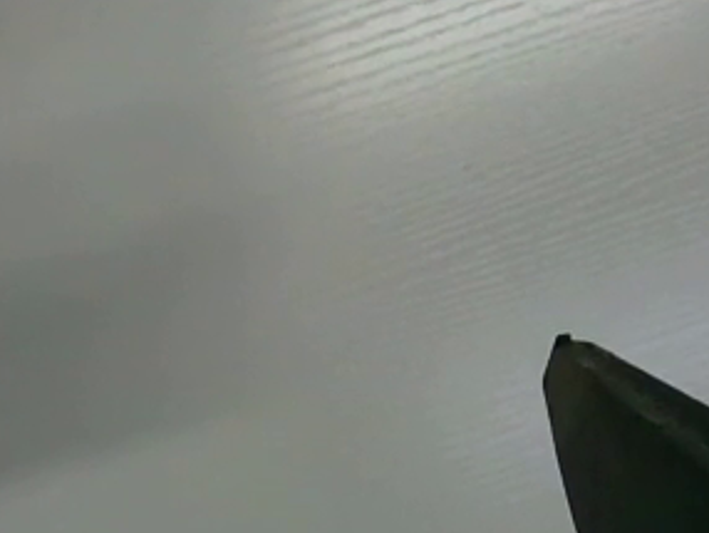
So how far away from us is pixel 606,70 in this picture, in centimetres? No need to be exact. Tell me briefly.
Pixel 606,70 has a depth from the camera of 30 cm.
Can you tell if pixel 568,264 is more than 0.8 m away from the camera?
no
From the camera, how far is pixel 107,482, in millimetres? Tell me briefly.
The camera is separated from pixel 107,482 by 292 mm.
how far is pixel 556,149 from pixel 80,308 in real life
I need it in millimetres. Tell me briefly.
Measured in 3D, the distance from pixel 80,308 to pixel 556,149 is 150 mm.
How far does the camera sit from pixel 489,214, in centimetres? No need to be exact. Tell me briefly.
The z-distance from the camera to pixel 489,214 is 30 cm.
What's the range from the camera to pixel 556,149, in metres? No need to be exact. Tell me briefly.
Measured from the camera, pixel 556,149 is 0.30 m away.
